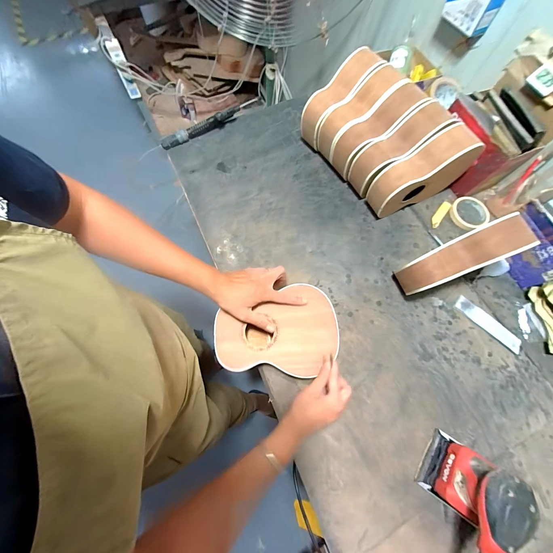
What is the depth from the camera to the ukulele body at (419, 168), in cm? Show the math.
Edges: (370, 207), (479, 140)
Real span parallel to the image plane ≈ 30.2 cm
Span in the image = sqrt((479 - 370)^2 + (207 - 140)^2) = 128 px
Focal length ≈ 250 px
Depth = focal length * real span / span in the image = 250 * 30.2 / 128 = 59.0 cm
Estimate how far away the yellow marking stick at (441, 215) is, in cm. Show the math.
Edges: (448, 202), (431, 227)
Real span parallel to the image plane ≈ 8.1 cm
Span in the image = sqrt((448 - 431)^2 + (227 - 202)^2) = 30 px
Depth = focal length * real span / span in the image = 250 * 8.1 / 30 = 67.5 cm
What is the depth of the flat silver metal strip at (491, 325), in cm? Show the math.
Edges: (457, 300), (521, 348)
Real span parallel to the image plane ≈ 18.2 cm
Span in the image = sqrt((521 - 457)^2 + (348 - 300)^2) = 80 px
Depth = focal length * real span / span in the image = 250 * 18.2 / 80 = 56.9 cm
